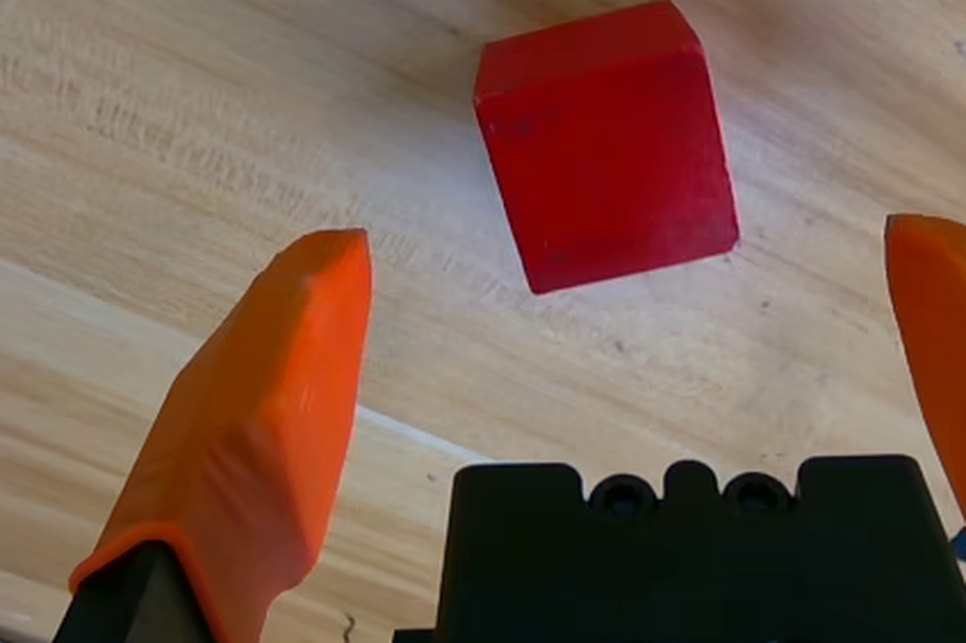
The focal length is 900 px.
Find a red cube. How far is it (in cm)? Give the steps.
Position in the image: (593, 108)
Endpoints: (494, 176), (715, 120)
Size in the image = √((715 − 494)² + (176 − 120)²) = 228 px
Real size ≈ 3.9 cm
Depth = focal length × real size / size in the image = 900 × 3.9 / 228 = 15.4 cm
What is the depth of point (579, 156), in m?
0.156
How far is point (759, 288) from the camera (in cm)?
21.3
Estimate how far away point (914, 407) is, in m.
0.229
